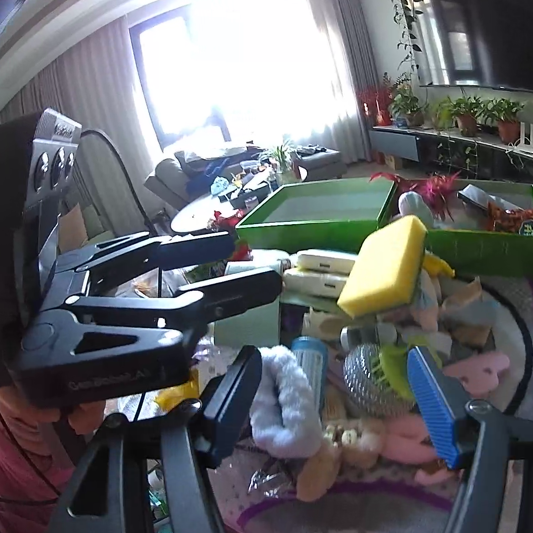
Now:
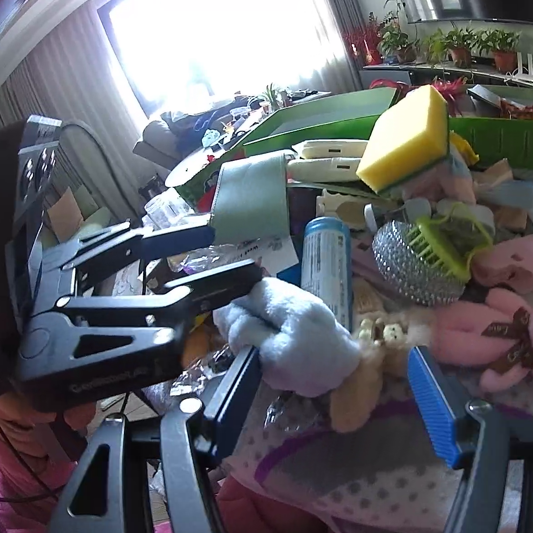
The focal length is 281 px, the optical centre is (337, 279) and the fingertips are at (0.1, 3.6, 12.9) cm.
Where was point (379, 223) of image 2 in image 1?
[353, 342]
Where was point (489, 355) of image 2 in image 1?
[423, 458]
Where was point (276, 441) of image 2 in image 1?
[256, 499]
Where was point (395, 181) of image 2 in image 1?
[368, 312]
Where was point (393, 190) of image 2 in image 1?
[368, 316]
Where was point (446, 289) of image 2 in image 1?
[396, 407]
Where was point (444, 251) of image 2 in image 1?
[397, 379]
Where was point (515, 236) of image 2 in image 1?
[472, 354]
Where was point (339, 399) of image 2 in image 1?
[304, 480]
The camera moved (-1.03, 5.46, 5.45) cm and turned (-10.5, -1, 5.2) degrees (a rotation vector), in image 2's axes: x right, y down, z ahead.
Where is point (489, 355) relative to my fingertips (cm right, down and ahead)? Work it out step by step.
In image 1: (423, 458)
Lens distortion: noticeable, but triangulation still works here
Corrected for the turn = (423, 458) rotated by (10.5, 1, -5.2) degrees = (433, 386)
Shift in x = 433 - 489 = -56 px
Pixels from centre = 433 - 337 = 96 px
Depth = (focal length × move right - pixels from centre × move ahead) / shift = (281 × (-1.03) - 96 × 5.45) / (-56) = (-289.43 - 523.2) / (-56) = -812.63 / (-56) = 14.5 cm
Right of the camera ≈ 9.1 cm
Down from the camera ≈ 4.5 cm
Offset = (right, down, depth) - fingertips = (9.1, 4.5, 14.5) - (0.1, 3.6, 12.9) = (9.0, 0.9, 1.6) cm
Between the fingers? no
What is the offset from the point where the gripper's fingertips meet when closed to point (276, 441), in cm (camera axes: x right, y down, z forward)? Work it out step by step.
In image 1: (256, 499)
Lens distortion: too large to triangulate
Depth by eye ≈ 16.9 cm
Right of the camera ≈ -4.2 cm
Down from the camera ≈ 11.3 cm
Offset = (right, down, depth) - fingertips = (-4.2, 11.3, 16.9) - (0.1, 3.6, 12.9) = (-4.3, 7.7, 4.0) cm
Between the fingers? no
